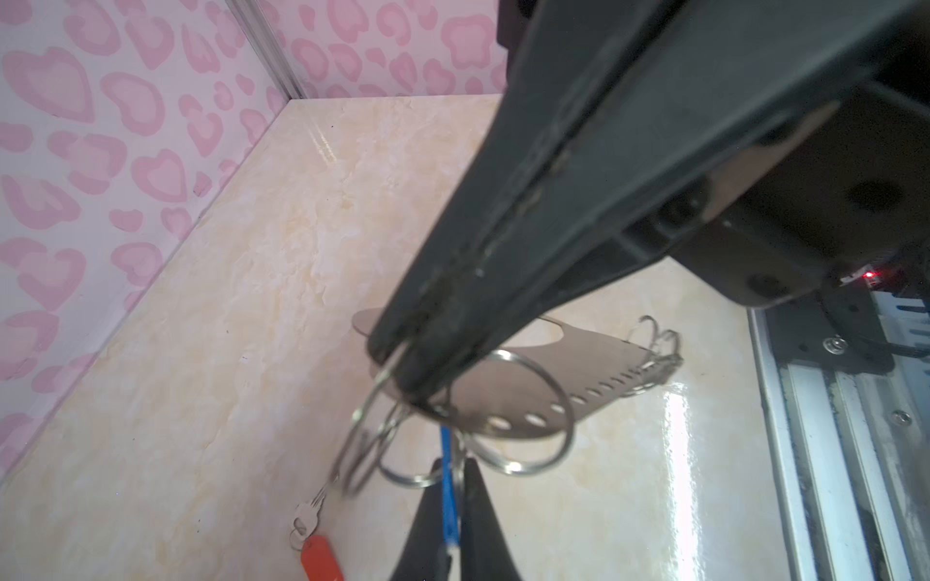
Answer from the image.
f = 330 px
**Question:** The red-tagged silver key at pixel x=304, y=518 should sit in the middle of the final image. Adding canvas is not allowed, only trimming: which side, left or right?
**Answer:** right

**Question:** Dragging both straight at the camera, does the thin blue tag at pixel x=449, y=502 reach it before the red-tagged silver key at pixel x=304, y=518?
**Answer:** yes

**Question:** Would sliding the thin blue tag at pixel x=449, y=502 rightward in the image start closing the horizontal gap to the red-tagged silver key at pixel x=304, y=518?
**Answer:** no

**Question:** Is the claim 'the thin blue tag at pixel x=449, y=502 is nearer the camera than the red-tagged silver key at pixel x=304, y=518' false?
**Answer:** no

